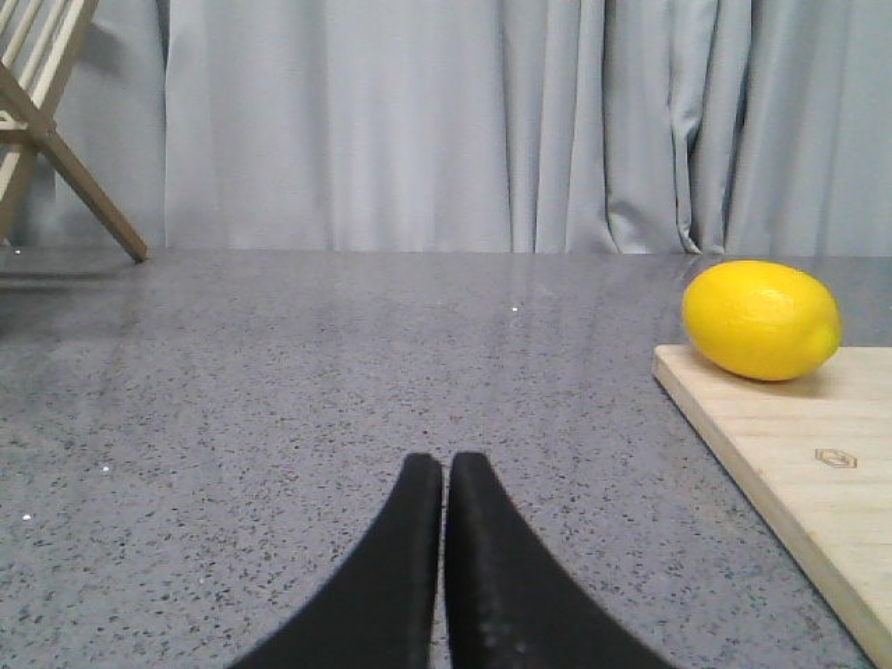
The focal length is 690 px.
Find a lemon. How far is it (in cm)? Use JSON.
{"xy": [763, 318], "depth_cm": 35.6}
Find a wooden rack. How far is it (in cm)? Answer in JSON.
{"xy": [41, 98], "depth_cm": 53.0}
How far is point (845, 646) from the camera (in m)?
0.23
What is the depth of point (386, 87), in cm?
70.9
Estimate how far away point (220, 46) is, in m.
0.68
